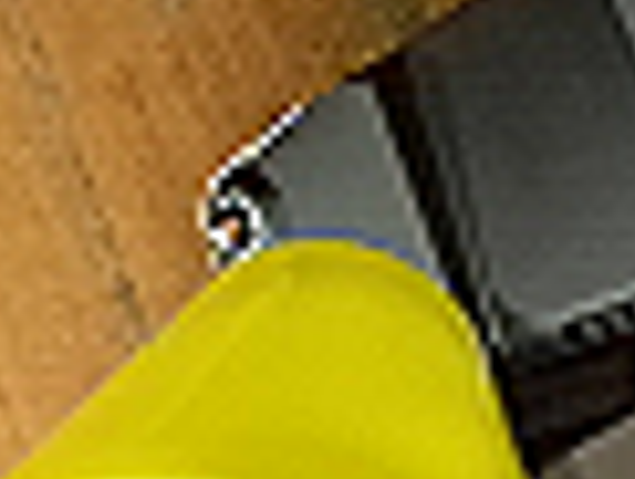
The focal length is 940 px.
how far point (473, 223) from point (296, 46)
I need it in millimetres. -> Straight line: 465 millimetres.
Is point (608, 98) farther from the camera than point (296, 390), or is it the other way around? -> I think point (608, 98).
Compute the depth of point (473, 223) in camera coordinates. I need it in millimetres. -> Close to 670 millimetres.
